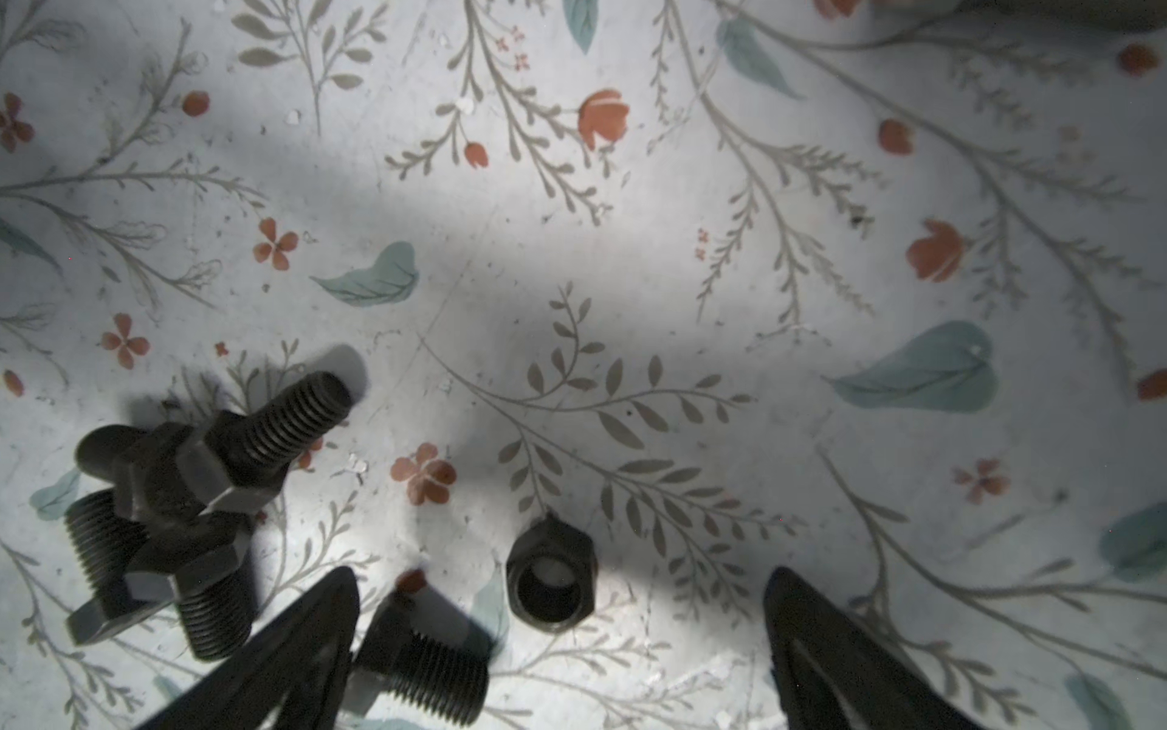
With respect to the black screw seen at (216, 614), is the black nut seen at (553, 553) on the right or the left as seen in the photo? -> right
With an aperture of 36 millimetres, is the gripper too narrow for the black nut seen at (553, 553)? (yes/no) -> no
